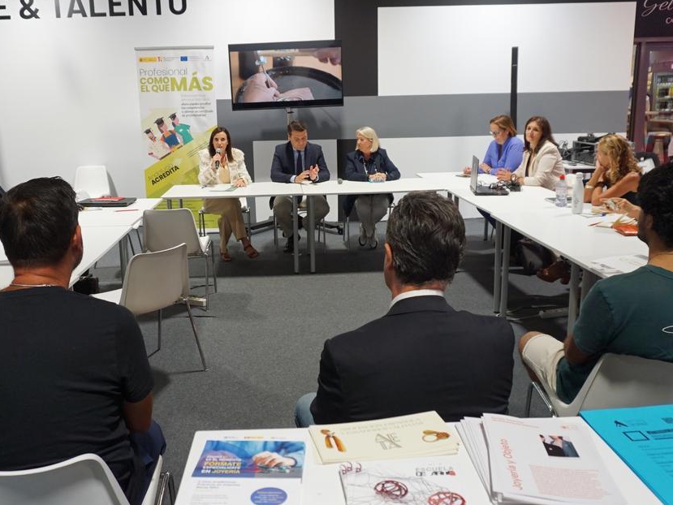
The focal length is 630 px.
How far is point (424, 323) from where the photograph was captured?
1395mm

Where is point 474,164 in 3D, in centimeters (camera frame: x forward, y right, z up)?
(506, 110, 70)

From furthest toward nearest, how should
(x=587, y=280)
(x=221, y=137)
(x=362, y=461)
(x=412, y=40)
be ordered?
(x=412, y=40) → (x=221, y=137) → (x=587, y=280) → (x=362, y=461)

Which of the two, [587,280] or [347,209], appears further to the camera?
[347,209]

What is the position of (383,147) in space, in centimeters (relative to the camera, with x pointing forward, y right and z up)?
(712, 53, 119)

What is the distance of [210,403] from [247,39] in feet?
15.7

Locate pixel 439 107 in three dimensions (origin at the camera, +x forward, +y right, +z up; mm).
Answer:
(7065, 1145, 1618)

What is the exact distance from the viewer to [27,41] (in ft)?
21.2

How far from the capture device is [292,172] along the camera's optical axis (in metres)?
6.11

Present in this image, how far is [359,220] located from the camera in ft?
22.6

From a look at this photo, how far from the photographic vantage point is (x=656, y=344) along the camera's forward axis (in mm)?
1802

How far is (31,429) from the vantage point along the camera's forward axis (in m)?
1.30

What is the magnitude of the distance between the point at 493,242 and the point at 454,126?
1632 millimetres

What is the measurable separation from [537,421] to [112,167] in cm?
631

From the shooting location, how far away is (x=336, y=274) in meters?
5.24

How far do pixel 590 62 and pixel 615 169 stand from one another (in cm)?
361

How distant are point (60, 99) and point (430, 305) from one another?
20.8 feet

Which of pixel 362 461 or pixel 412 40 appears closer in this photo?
pixel 362 461

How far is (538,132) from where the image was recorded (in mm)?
5261

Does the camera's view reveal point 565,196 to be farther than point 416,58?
No

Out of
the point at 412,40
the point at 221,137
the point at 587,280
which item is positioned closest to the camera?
the point at 587,280

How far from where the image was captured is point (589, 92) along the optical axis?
7163mm

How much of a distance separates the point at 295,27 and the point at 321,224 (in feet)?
7.22
